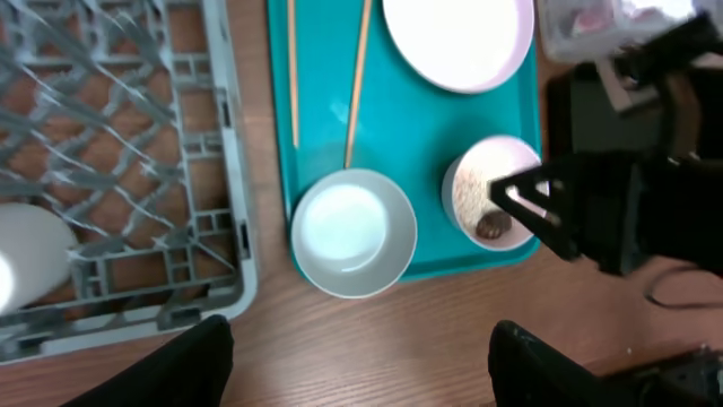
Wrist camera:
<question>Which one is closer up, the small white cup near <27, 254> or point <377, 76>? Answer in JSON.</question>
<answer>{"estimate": "small white cup near <27, 254>"}</answer>
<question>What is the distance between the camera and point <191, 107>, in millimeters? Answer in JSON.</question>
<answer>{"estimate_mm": 344}</answer>
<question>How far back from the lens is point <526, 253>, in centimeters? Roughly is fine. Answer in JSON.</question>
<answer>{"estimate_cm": 43}</answer>
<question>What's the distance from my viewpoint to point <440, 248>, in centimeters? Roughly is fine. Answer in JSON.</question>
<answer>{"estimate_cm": 42}</answer>
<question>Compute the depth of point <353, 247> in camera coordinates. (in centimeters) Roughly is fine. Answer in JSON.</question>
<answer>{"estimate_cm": 39}</answer>
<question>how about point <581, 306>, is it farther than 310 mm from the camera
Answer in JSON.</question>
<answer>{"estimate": true}</answer>
